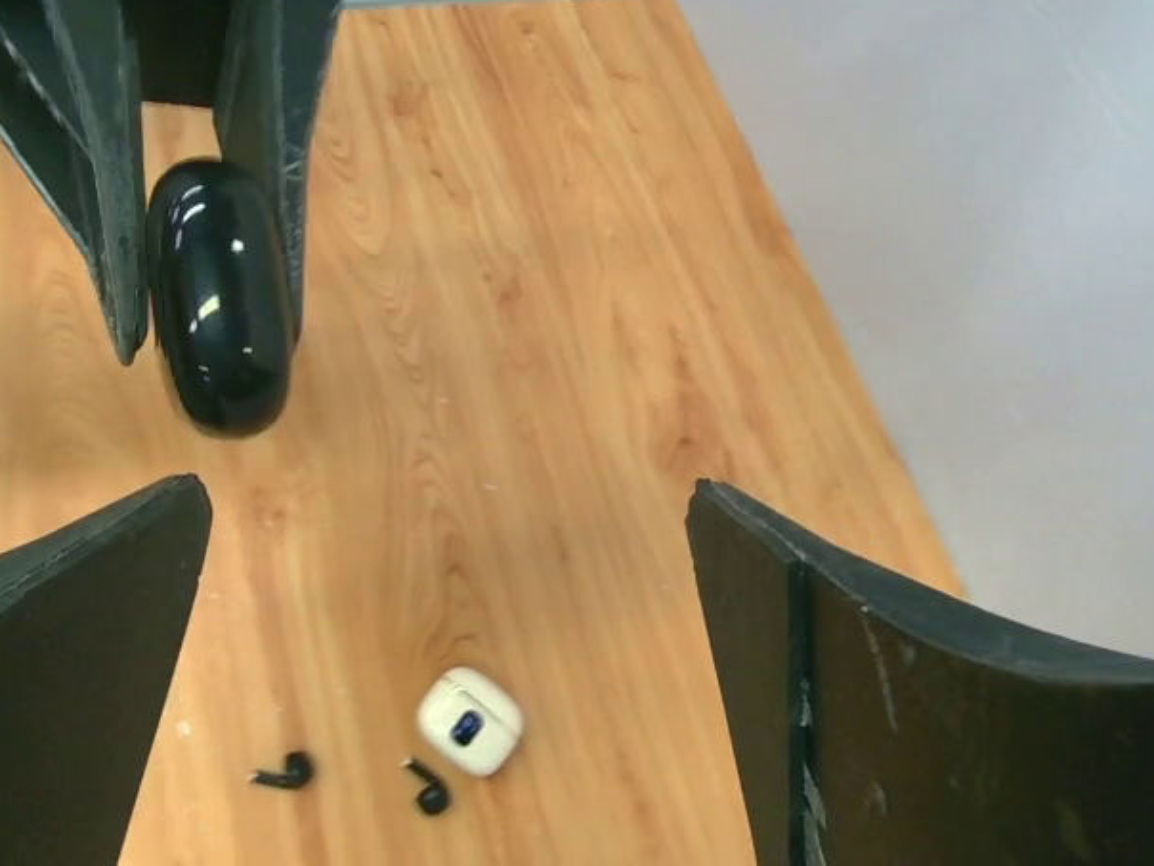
| max dimension of the glossy black earbud at (218, 272) | 5.1 centimetres. |
| the glossy black earbud at (218, 272) width estimate | 2.4 centimetres. |
| camera range to the glossy black earbud at (218, 272) | 14.5 centimetres. |
